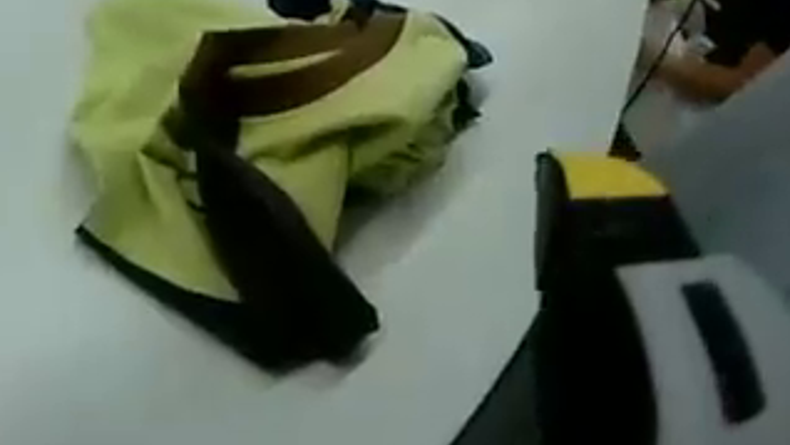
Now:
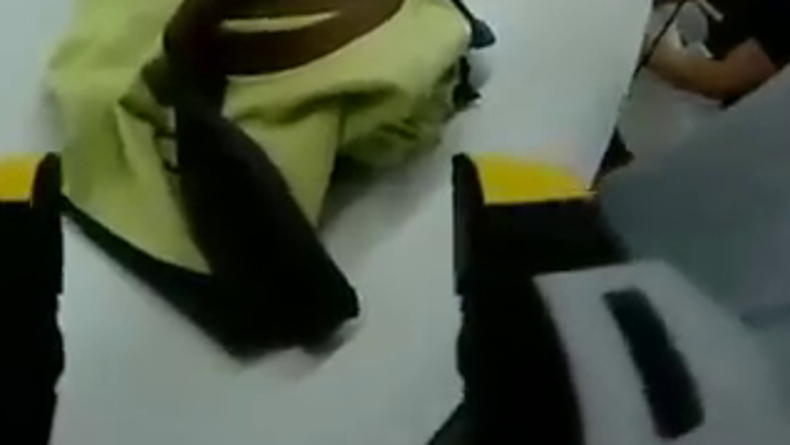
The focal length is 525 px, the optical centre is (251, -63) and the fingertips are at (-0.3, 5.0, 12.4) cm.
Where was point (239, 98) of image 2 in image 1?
[253, 138]
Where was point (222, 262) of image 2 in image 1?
[249, 290]
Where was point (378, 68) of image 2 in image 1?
[382, 101]
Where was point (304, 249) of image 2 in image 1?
[323, 273]
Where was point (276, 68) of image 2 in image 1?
[286, 107]
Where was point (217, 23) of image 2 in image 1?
[227, 70]
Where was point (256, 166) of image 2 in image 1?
[272, 201]
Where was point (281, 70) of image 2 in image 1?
[291, 109]
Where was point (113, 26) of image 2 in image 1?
[128, 77]
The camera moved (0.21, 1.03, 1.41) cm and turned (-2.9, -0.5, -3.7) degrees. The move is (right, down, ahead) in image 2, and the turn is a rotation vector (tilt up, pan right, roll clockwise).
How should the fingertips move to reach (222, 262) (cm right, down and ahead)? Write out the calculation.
In image 1: (249, 290)
Lens distortion: too large to triangulate
Estimated depth ≈ 15.6 cm
Right of the camera ≈ -1.0 cm
Down from the camera ≈ 11.2 cm
Offset = (right, down, depth) - fingertips = (-1.0, 11.2, 15.6) - (-0.3, 5.0, 12.4) = (-0.7, 6.2, 3.2) cm
Would the fingertips close on that exact spot? no
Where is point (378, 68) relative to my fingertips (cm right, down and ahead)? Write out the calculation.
In image 1: (382, 101)
Lens distortion: too large to triangulate
Estimated depth ≈ 20.5 cm
Right of the camera ≈ 5.2 cm
Down from the camera ≈ 5.3 cm
Offset = (right, down, depth) - fingertips = (5.2, 5.3, 20.5) - (-0.3, 5.0, 12.4) = (5.5, 0.3, 8.1) cm
Would the fingertips close on that exact spot? no
